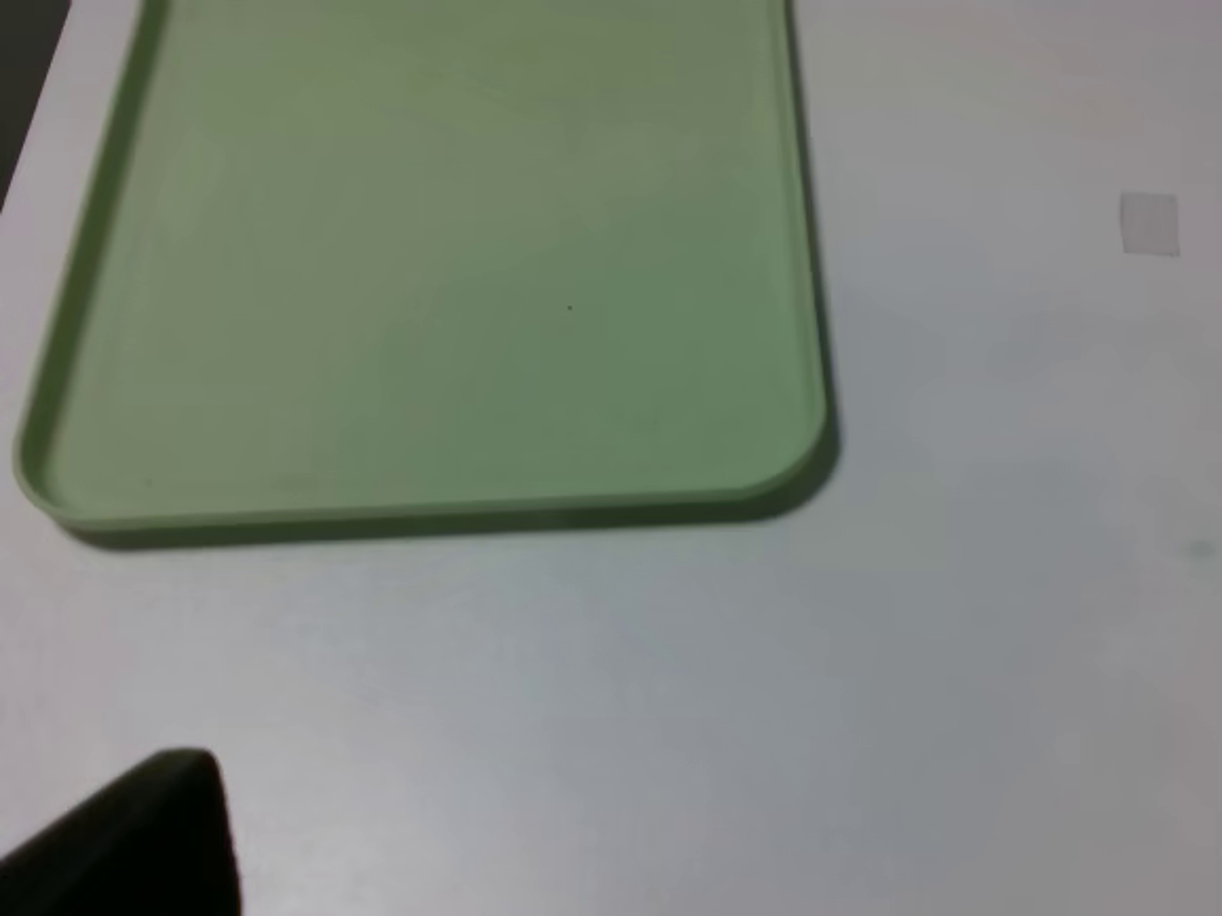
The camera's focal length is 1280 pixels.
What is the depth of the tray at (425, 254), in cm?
47.4
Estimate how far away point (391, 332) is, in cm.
46.1
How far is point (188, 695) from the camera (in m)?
0.393
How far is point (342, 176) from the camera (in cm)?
50.3
